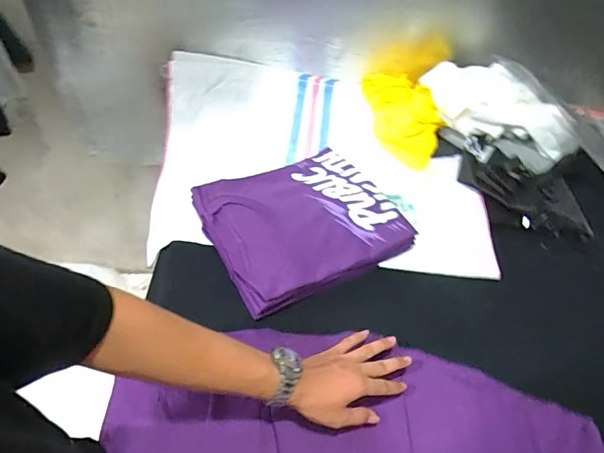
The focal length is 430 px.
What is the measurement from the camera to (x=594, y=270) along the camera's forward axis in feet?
2.654

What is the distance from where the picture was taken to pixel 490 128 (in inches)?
34.66

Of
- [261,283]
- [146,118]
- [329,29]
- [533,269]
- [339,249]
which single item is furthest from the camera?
[146,118]

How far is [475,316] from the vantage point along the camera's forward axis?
0.752 metres

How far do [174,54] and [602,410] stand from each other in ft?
3.615

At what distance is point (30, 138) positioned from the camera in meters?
1.195

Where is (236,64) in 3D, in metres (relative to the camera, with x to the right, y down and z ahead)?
(-0.158, -0.392, 1.030)

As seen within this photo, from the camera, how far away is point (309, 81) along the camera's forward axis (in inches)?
41.89

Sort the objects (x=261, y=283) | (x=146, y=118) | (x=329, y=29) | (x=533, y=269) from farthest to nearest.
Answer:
(x=146, y=118) → (x=329, y=29) → (x=533, y=269) → (x=261, y=283)

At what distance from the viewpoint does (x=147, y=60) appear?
102.1 cm

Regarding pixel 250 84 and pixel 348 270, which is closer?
pixel 348 270

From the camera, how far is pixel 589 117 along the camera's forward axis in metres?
1.128

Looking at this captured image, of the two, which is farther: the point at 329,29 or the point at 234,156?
the point at 234,156

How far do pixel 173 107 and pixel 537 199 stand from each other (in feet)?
2.891

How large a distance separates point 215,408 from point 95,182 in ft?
3.216

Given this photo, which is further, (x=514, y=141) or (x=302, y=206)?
(x=514, y=141)

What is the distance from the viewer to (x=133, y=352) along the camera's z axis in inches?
16.46

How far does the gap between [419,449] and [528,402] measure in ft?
0.572

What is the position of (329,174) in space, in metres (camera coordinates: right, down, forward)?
(0.056, -0.105, 0.854)

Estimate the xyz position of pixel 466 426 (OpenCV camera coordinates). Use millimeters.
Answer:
(229, 278, 591)

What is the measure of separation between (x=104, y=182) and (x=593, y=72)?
1484 mm

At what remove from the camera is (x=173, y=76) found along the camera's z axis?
98.0cm

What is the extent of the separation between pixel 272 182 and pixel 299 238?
147mm
